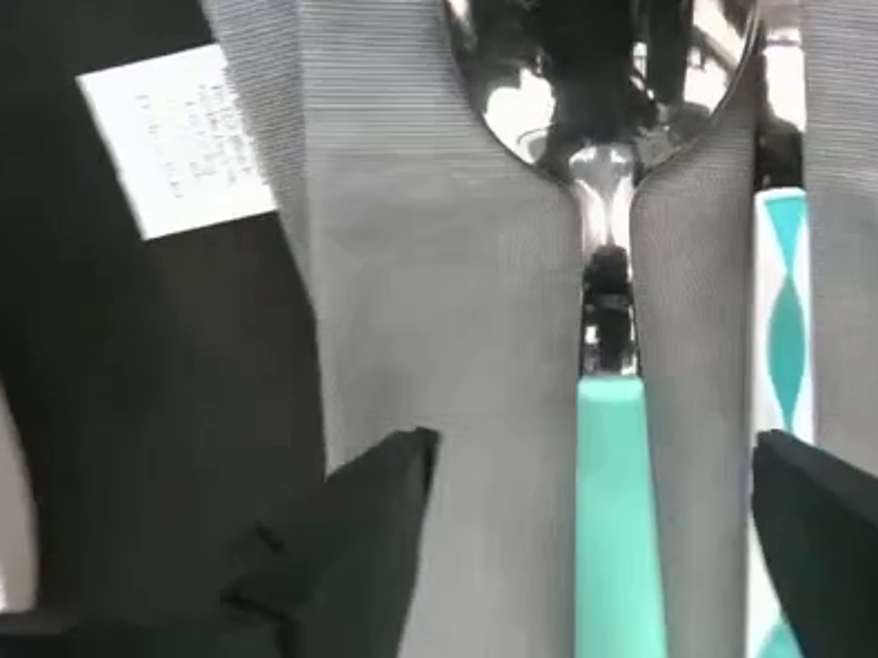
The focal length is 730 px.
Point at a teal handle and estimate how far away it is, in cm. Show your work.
Pixel: (621, 641)
Edge pixels: (576, 562), (659, 562)
Size in pixels = 659 - 576 = 83 px
Actual size ≈ 1.4 cm
Depth = focal length · actual size / size in pixels = 730 · 1.4 / 83 = 12.3 cm
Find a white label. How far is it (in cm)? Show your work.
Pixel: (163, 101)
Edge pixels: (147, 60), (206, 225)
Size in pixels = √((206 - 147)² + (225 - 60)²) = 175 px
Actual size ≈ 2.5 cm
Depth = focal length · actual size / size in pixels = 730 · 2.5 / 175 = 10.4 cm
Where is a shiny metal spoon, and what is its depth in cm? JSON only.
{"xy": [601, 34], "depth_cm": 9.2}
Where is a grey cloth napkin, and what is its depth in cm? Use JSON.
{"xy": [434, 234], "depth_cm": 10.5}
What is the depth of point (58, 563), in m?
0.144
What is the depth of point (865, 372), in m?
0.109
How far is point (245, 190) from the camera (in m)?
0.111
